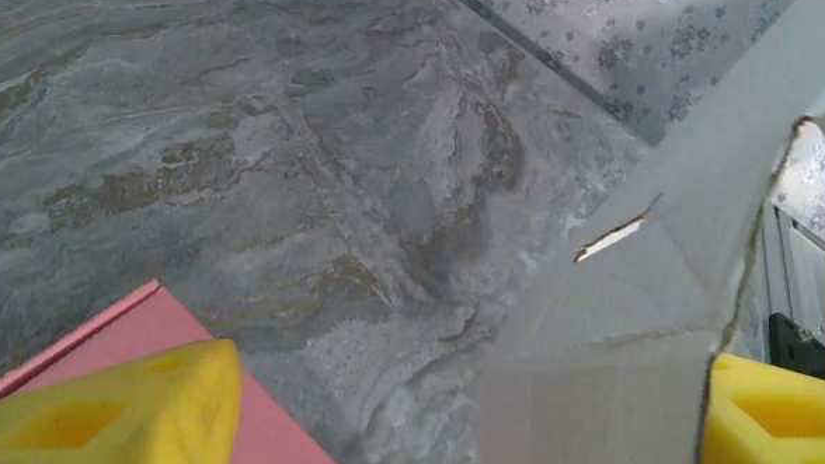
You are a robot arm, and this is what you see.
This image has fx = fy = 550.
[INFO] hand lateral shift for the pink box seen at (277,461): Left 6.7 cm
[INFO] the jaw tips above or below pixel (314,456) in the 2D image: Above
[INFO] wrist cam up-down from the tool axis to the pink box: Down 15.8 cm
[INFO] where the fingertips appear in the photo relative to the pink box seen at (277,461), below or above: Above
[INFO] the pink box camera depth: 24.7 cm
